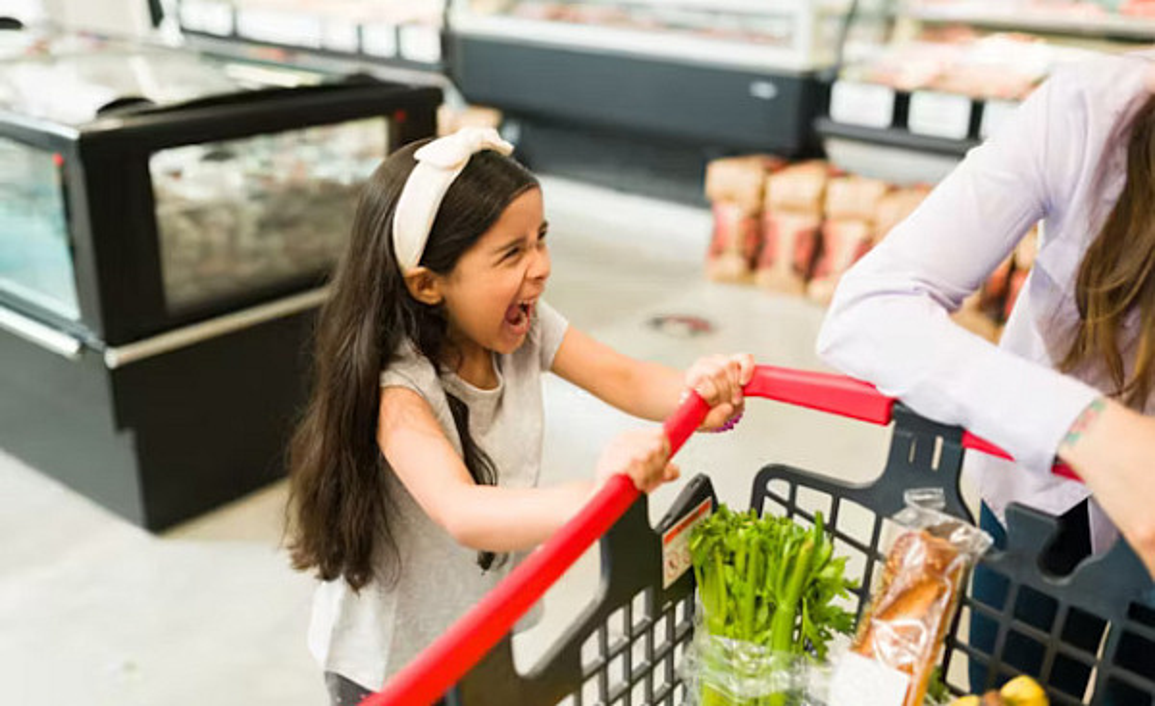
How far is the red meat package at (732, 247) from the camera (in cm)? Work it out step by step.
Endpoints: (738, 204), (727, 282)
Real size ≈ 35.4 cm
Size in pixels = √((738 − 727)² + (282 − 204)²) = 79 px
Focal length ≈ 1050 px
Distance = focal length × real size / size in pixels = 1050 × 35.4 / 79 = 470.5 cm
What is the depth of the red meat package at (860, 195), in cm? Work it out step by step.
Endpoints: (826, 188), (889, 188)
Real size ≈ 26.5 cm
Size in pixels = 889 − 826 = 63 px
Distance = focal length × real size / size in pixels = 1050 × 26.5 / 63 = 441.7 cm
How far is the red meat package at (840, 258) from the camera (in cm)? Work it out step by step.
Endpoints: (848, 219), (825, 304)
Real size ≈ 37.5 cm
Size in pixels = √((848 − 825)² + (304 − 219)²) = 88 px
Distance = focal length × real size / size in pixels = 1050 × 37.5 / 88 = 447.4 cm
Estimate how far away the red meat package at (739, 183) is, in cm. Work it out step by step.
Endpoints: (706, 166), (783, 166)
Real size ≈ 34.4 cm
Size in pixels = 783 − 706 = 77 px
Distance = focal length × real size / size in pixels = 1050 × 34.4 / 77 = 469.1 cm
